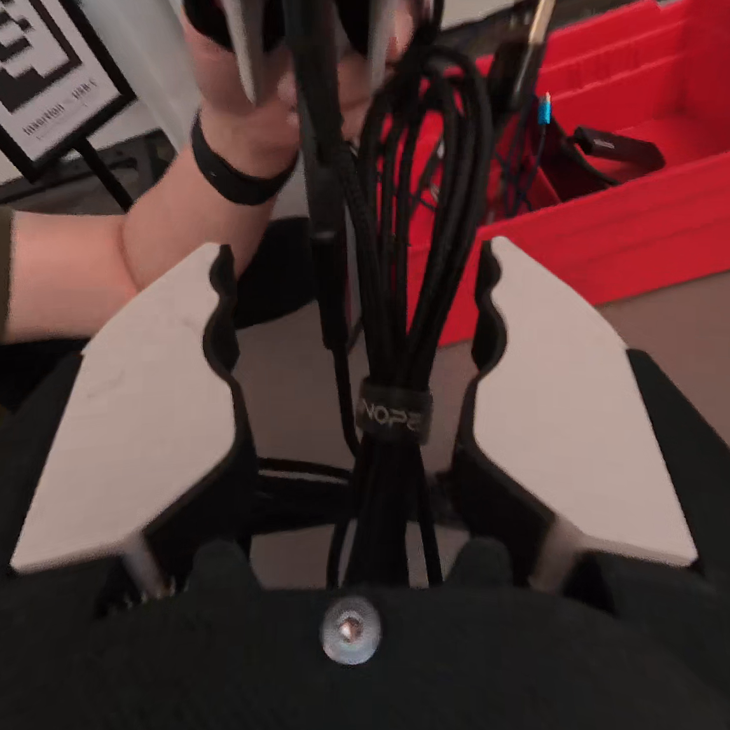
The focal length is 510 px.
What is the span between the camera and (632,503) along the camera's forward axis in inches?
2.79

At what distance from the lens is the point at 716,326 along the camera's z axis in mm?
303

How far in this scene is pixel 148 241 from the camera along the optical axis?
37.3 cm

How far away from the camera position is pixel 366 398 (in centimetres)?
12.5

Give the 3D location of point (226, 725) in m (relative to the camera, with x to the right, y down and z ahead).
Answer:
(-0.012, 0.030, 0.051)

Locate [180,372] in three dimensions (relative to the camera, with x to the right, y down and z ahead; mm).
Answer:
(-31, 0, 88)

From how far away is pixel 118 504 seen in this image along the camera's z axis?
2.75 inches

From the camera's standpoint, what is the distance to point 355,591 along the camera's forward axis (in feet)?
0.193

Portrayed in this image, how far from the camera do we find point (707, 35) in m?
0.350

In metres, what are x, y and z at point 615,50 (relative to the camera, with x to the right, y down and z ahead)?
(0.201, -0.256, 0.373)

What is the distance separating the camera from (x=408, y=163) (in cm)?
12.4

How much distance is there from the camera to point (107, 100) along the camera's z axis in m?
0.792
